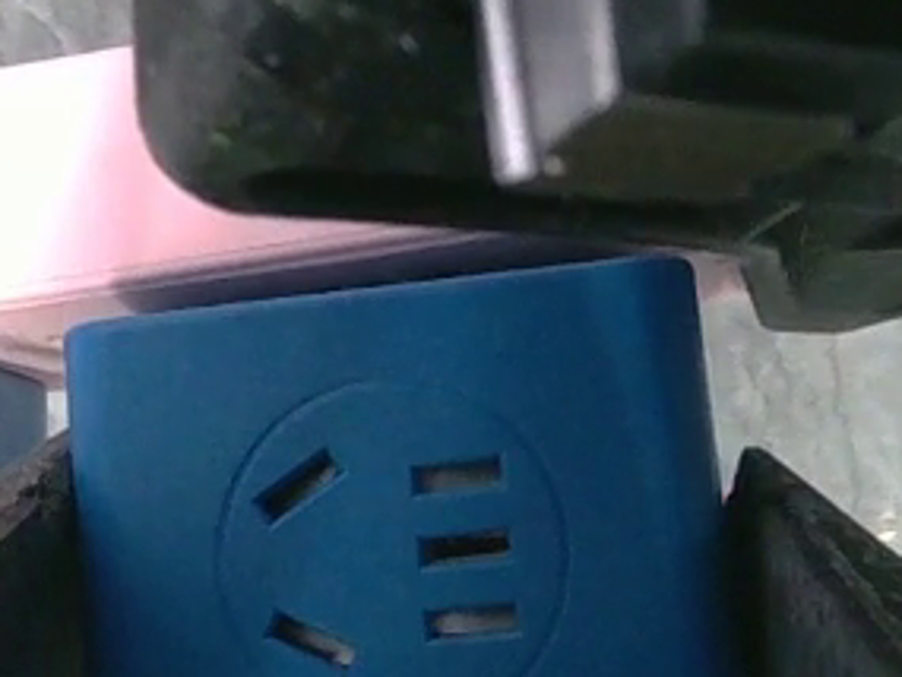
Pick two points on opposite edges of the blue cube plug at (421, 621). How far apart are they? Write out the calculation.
Actual size ≈ 5.5 cm
Edges: (91, 657), (724, 589)
Size in pixels = √((724 − 91)² + (657 − 589)²) = 637 px
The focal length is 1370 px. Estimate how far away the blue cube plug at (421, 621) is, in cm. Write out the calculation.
Distance = focal length × actual size / size in pixels = 1370 × 5.5 / 637 = 11.8 cm
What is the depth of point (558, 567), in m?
0.118
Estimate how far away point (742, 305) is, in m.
0.210
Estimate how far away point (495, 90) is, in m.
0.041
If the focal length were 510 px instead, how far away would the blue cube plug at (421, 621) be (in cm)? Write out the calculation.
Distance = focal length × actual size / size in pixels = 510 × 5.5 / 637 = 4.4 cm
